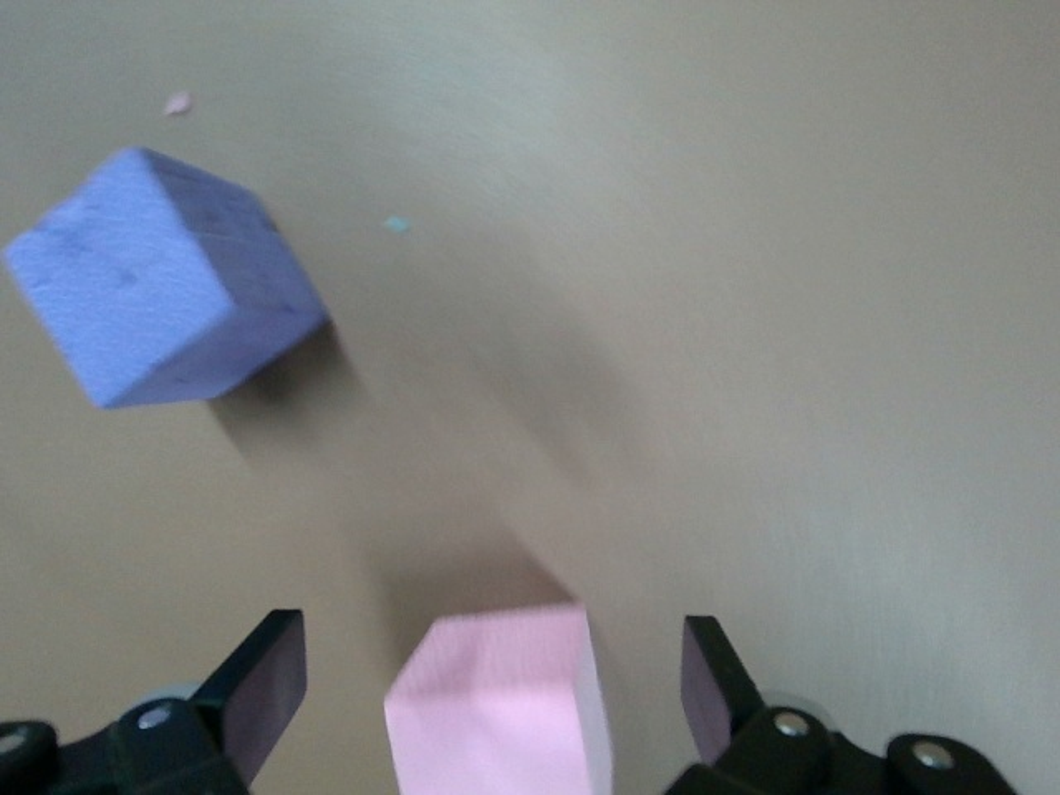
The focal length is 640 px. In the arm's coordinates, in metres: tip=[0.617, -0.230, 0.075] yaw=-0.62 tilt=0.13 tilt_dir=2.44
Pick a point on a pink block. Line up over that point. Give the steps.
Pink block: pixel (494, 704)
Going straight down, the gripper lands at: (534, 553)
Gap right in the picture ≈ -0.004 m
Gap up in the picture ≈ -0.025 m
Picture right, in the arm's axes = (cos(yaw), sin(yaw)) = (cos(-0.62), sin(-0.62)) = (0.814, -0.581)
Picture up, in the arm's axes = (-sin(yaw), cos(yaw)) = (0.581, 0.814)
Move = gap right × picture right + gap up × picture up = -0.004 × (0.814, -0.581) + (-0.025) × (0.581, 0.814) = (-0.018, -0.018) m
Target = tip + move = (0.617, -0.230) + (-0.018, -0.018) = (0.599, -0.248) m
Distance to move = √((-0.018)² + (-0.018)²) = 0.025 m
Lined up to begin with (within 0.02 m)? 0.025 ≥ 0.02, so no
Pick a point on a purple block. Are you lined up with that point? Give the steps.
Purple block: pixel (163, 282)
Going straight down, the gripper lands at: (534, 553)
Gap right in the picture ≈ -0.093 m
Gap up in the picture ≈ 0.097 m
Picture right, in the arm's axes = (cos(yaw), sin(yaw)) = (cos(-0.62), sin(-0.62)) = (0.814, -0.581)
Picture up, in the arm's axes = (-sin(yaw), cos(yaw)) = (0.581, 0.814)
Move = gap right × picture right + gap up × picture up = -0.093 × (0.814, -0.581) + 0.097 × (0.581, 0.814) = (-0.019, 0.133) m
Target = tip + move = (0.617, -0.230) + (-0.019, 0.133) = (0.598, -0.097) m
Distance to move = √((-0.019)² + 0.133²) = 0.134 m
Lined up (within 0.02 m)? 0.134 ≥ 0.02, so no
